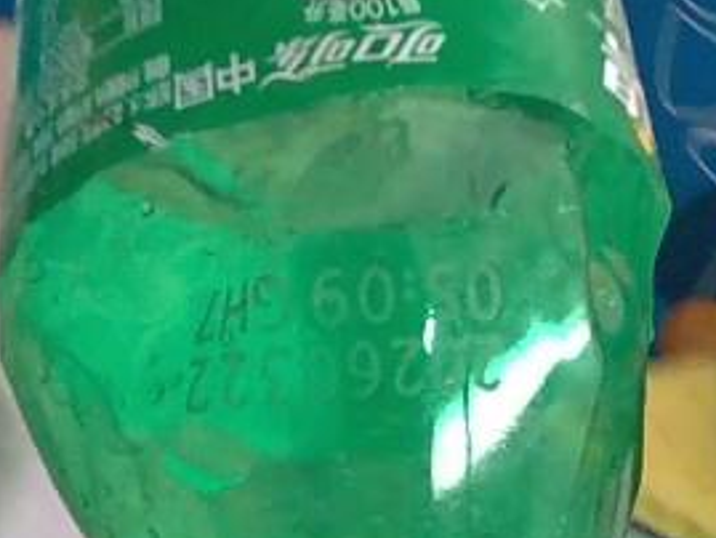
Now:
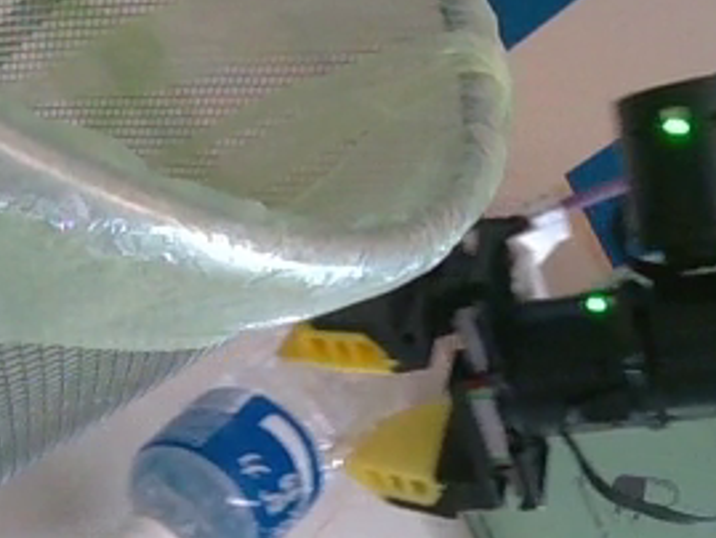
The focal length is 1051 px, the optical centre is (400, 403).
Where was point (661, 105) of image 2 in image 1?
moved
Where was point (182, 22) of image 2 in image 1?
out of view
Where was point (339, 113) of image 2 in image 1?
out of view
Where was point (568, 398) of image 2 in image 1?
moved
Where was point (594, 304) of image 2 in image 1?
moved
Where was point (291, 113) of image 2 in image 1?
out of view
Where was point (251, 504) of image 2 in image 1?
out of view
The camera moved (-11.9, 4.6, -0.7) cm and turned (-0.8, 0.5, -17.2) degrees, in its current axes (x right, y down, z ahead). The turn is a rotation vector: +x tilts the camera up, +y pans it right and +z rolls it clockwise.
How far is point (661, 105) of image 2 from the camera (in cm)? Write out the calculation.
Match in image 1: it moved, so can't triangulate
Depth by eye ~ 36.9 cm
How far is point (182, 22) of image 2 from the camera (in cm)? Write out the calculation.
Match in image 1: out of view, so can't triangulate
Depth by eye ~ 33.4 cm
